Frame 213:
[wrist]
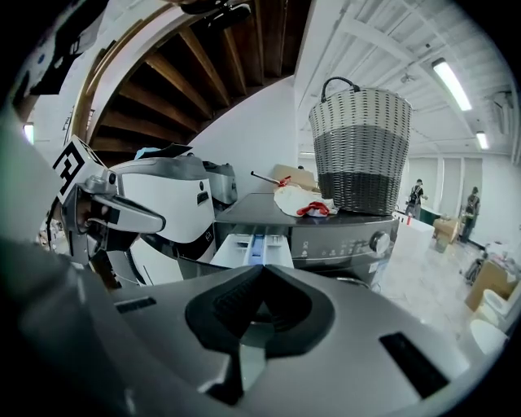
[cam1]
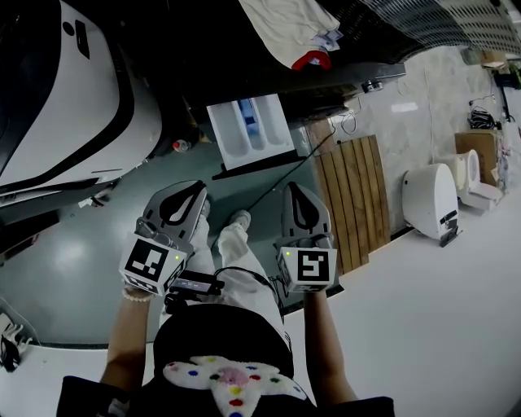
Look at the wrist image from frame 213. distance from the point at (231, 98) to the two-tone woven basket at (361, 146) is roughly 1793 mm
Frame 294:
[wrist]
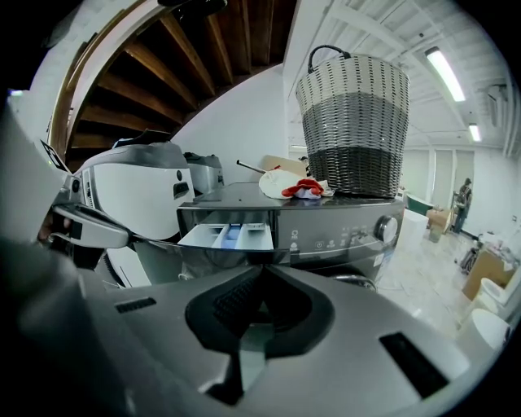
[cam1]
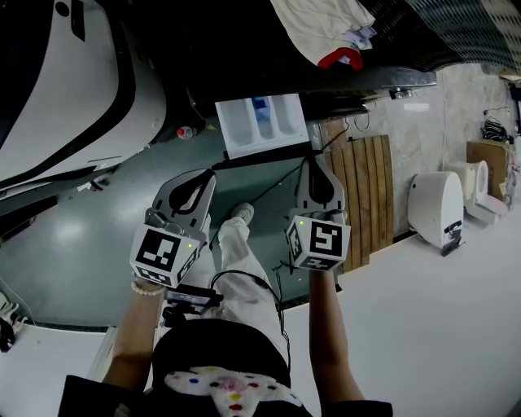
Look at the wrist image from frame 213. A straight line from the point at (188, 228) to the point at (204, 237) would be 142 mm long.
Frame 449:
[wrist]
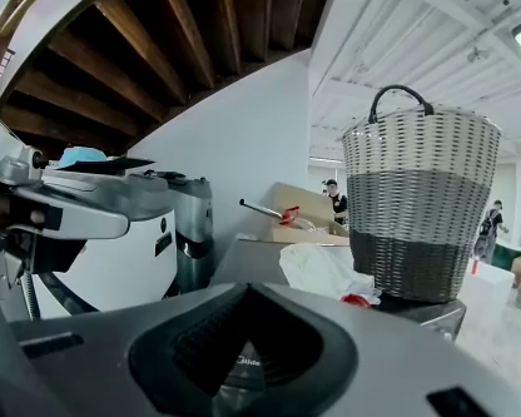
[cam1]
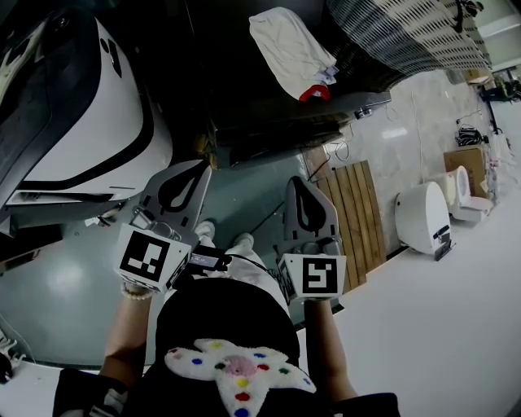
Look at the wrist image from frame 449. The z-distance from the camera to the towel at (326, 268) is 457 mm.
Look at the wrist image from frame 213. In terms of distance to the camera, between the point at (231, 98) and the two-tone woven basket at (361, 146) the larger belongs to the point at (231, 98).
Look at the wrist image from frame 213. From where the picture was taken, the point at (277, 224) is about 298 mm away.
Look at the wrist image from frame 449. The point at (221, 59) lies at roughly 1246 mm from the camera.
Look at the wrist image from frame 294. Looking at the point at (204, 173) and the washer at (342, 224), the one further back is the point at (204, 173).
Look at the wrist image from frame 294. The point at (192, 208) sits 233 mm from the camera.
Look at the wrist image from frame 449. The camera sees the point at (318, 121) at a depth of 3693 mm.
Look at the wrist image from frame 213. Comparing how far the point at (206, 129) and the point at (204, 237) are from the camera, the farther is the point at (206, 129).
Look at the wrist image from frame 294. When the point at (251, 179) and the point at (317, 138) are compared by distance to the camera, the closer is the point at (317, 138).
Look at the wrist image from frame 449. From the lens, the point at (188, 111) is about 1518 mm away.
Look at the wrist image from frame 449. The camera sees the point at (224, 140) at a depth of 1604 mm.
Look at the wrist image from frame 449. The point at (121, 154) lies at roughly 1529 mm from the camera.
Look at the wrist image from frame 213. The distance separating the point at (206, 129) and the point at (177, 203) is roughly 1517 mm.
